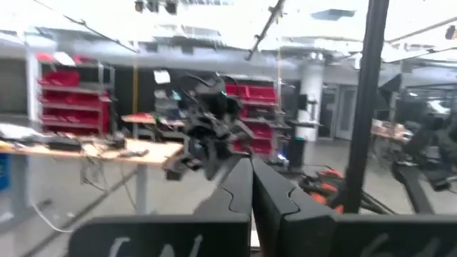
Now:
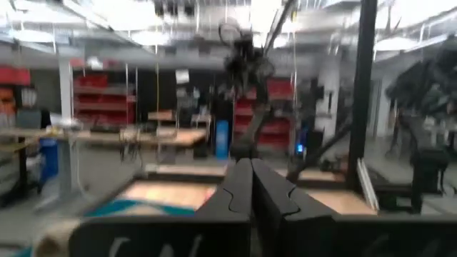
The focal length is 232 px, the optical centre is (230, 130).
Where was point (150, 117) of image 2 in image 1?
[125, 120]
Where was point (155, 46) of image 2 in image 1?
[134, 41]
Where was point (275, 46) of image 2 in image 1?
[260, 49]
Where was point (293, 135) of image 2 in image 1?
[275, 143]
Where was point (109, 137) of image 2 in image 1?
[70, 152]
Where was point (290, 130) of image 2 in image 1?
[271, 138]
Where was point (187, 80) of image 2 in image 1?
[167, 80]
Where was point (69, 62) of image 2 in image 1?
[36, 54]
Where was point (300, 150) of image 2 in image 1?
[281, 158]
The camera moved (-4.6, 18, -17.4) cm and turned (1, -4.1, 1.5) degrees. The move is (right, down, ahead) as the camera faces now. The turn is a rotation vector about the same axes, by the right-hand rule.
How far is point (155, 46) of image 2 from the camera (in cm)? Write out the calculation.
Match in image 1: (134, 41)
Lens distortion: small
With the camera's turn undone = (134, 41) rotated by (-1, 4.1, -1.5) degrees = (151, 50)
Disparity in x = 151 - 155 = -4 px, too small to triangulate
Depth by eye ~ 502.1 cm
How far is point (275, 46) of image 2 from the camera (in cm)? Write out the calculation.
Match in image 1: (260, 49)
Lens distortion: small
With the camera's turn undone = (260, 49) rotated by (-1, 4.1, -1.5) degrees = (275, 52)
Disparity in y = 52 - 46 = 6 px, too small to triangulate
Depth by eye ~ 460.1 cm
